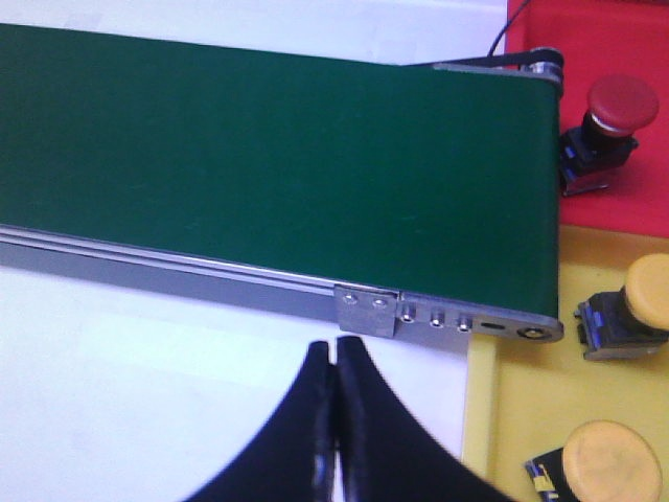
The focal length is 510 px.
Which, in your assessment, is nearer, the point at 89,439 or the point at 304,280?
the point at 304,280

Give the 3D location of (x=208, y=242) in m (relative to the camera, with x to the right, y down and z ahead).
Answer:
(-0.066, 0.002, 0.279)

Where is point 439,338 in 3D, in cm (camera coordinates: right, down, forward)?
(6.7, 6.2, 32.0)

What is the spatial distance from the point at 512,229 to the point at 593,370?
0.11 metres

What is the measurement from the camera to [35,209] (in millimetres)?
294

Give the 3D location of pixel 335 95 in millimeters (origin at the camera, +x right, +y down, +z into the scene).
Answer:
(2, -89, 320)

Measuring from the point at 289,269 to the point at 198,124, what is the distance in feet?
0.37

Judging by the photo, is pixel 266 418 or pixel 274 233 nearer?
pixel 274 233

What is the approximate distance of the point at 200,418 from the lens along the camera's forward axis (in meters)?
0.31

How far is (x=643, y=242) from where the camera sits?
31.5 centimetres

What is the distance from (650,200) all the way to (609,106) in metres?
0.10

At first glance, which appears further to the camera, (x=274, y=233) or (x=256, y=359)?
(x=256, y=359)

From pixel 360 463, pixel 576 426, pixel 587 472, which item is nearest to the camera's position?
pixel 360 463

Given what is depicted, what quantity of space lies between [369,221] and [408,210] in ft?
0.07

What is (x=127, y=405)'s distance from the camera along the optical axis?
31.2cm

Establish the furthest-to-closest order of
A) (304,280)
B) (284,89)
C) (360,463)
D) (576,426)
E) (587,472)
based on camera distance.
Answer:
(284,89) → (576,426) → (304,280) → (587,472) → (360,463)

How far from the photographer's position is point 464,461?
264 mm

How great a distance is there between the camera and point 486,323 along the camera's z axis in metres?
0.26

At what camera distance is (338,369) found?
9.7 cm

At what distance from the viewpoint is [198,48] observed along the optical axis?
0.34 metres

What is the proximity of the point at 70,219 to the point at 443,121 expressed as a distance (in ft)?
0.72

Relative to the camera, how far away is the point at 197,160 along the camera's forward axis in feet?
1.00

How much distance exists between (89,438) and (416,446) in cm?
29.2
